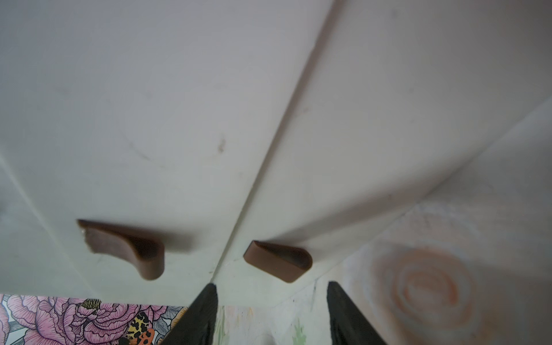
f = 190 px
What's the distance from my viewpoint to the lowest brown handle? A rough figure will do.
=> It's roughly 11 centimeters from the lens.
